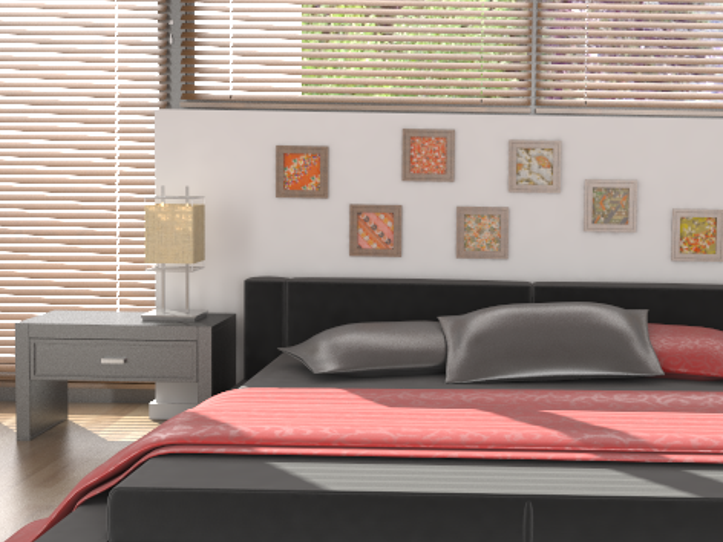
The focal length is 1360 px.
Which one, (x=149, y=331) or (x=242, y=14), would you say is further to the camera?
(x=242, y=14)

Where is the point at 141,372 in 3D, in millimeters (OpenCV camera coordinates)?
(-774, 362, 4970)

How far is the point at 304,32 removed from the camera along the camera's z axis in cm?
557

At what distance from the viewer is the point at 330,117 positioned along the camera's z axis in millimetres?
5247

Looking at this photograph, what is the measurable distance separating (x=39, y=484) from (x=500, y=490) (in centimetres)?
191

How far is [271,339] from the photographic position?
16.9 ft

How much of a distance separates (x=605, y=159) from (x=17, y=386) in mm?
2304

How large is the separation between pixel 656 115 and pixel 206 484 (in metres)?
2.98

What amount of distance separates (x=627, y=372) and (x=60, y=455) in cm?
195

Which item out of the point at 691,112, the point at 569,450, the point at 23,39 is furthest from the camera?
the point at 23,39

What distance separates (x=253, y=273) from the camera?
5336 millimetres

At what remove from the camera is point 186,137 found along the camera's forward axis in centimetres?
532

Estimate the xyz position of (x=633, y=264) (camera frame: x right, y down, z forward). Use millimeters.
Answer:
(1044, -26, 5149)

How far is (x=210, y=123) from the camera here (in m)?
5.31

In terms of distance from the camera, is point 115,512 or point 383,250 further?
point 383,250

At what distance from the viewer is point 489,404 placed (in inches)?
152

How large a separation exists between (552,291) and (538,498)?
2120mm

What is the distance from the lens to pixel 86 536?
3127mm

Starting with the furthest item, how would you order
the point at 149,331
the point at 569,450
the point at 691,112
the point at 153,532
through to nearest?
the point at 691,112
the point at 149,331
the point at 569,450
the point at 153,532

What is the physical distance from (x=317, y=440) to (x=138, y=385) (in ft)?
8.11

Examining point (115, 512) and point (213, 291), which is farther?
point (213, 291)

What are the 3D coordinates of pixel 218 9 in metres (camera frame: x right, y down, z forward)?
(-0.57, -1.05, 5.54)

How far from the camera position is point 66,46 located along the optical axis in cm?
570
